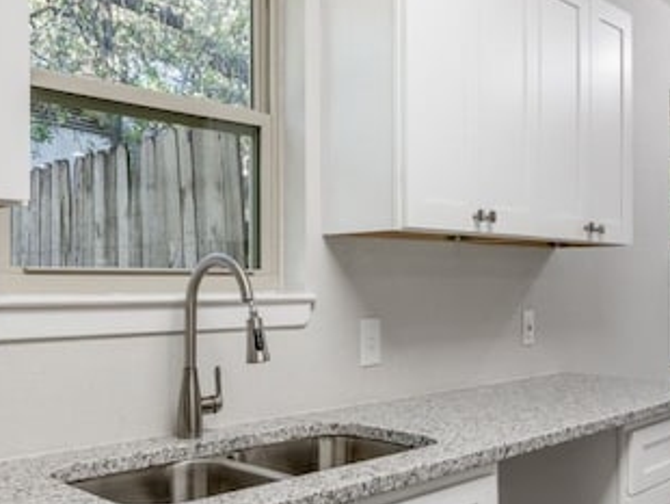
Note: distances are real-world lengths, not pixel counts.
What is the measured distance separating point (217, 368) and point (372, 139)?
651 mm

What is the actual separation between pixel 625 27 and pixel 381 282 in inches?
48.4

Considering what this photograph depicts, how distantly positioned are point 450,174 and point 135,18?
0.81 metres

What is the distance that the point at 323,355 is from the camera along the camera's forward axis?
206cm

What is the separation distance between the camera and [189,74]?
200cm

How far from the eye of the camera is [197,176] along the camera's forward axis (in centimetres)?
199

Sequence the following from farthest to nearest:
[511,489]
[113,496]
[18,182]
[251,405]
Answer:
1. [511,489]
2. [251,405]
3. [113,496]
4. [18,182]

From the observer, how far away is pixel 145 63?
75.6 inches

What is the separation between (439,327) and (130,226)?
97 centimetres

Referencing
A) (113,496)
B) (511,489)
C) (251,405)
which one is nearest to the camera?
(113,496)

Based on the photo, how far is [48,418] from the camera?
62.6 inches

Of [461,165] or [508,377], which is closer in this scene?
[461,165]

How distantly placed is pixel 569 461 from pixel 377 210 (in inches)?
33.9

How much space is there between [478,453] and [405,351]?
0.74 m

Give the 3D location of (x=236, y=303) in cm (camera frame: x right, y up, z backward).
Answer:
(-22, -12, -186)

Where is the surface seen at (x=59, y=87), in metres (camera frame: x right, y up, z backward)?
(-0.56, 0.34, -1.75)

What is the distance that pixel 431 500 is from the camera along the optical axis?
1.45 metres

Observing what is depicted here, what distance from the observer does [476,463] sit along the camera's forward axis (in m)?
1.53

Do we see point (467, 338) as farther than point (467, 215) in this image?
Yes

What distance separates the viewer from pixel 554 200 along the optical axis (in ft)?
7.49

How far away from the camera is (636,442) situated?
6.61 ft

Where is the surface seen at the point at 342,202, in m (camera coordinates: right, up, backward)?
(0.02, 0.12, -2.03)
